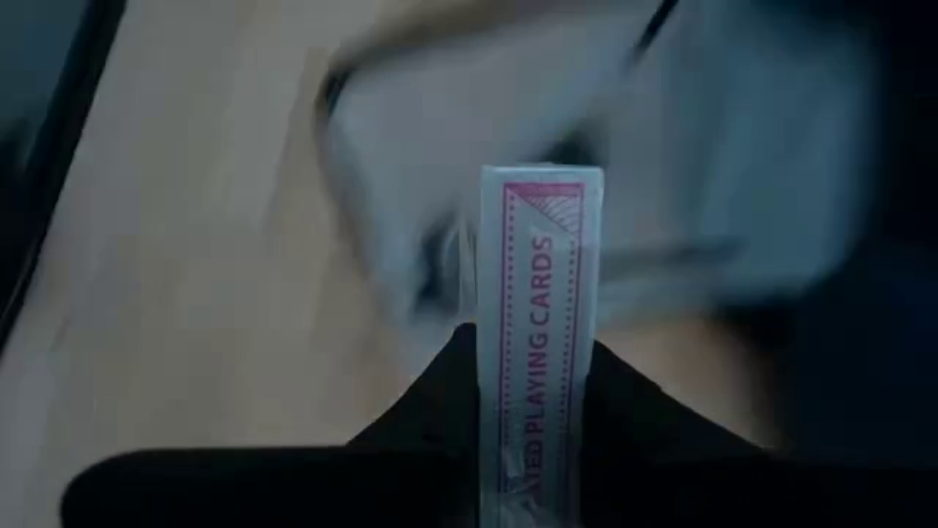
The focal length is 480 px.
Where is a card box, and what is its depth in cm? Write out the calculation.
Pixel: (534, 317)
Edge pixels: (477, 343), (592, 350)
Apparent span = √((592 − 477)² + (350 − 343)²) = 115 px
Physical span ≈ 1.9 cm
Depth = focal length × physical span ÷ apparent span = 480 × 1.9 ÷ 115 = 7.9 cm
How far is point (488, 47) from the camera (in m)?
0.379
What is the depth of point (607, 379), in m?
0.077
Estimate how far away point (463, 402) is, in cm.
6.9
